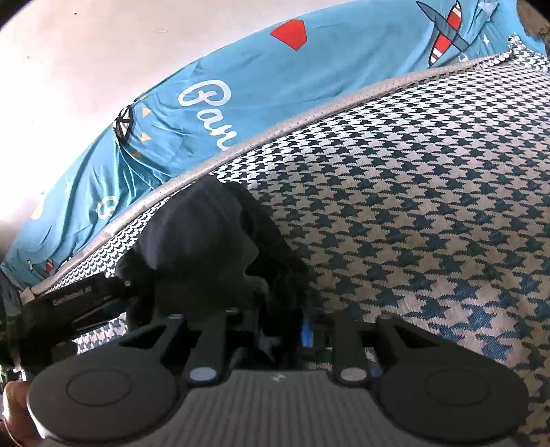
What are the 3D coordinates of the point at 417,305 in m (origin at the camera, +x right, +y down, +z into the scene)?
(0.087, 0.042, 0.141)

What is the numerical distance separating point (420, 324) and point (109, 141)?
1.709 ft

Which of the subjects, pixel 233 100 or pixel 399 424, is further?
pixel 233 100

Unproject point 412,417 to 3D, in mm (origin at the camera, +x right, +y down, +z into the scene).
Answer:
(28, 37, 38)

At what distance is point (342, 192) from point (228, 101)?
0.834 ft

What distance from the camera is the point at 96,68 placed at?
1.096 ft

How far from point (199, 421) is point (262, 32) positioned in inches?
18.46

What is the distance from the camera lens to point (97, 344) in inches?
10.04

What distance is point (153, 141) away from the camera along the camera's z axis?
37.9 cm

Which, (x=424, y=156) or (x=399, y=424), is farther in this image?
(x=424, y=156)

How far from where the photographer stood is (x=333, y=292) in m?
0.174

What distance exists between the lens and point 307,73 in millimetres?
339

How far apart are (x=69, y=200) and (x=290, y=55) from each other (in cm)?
51.9

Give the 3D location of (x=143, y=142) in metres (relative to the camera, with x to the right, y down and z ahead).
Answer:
(-0.233, -0.168, 0.378)

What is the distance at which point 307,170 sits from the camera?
10.70 inches

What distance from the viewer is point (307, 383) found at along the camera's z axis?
5.4cm

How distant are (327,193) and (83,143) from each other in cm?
55.2

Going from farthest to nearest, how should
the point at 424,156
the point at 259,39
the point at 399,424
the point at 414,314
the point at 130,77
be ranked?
the point at 130,77 > the point at 259,39 > the point at 424,156 > the point at 414,314 > the point at 399,424

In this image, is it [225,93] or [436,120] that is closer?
[436,120]

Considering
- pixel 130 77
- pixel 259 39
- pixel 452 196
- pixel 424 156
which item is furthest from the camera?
pixel 130 77

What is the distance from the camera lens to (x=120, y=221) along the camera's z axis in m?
0.424

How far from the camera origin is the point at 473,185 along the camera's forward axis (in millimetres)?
170

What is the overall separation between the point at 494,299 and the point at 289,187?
0.216 meters
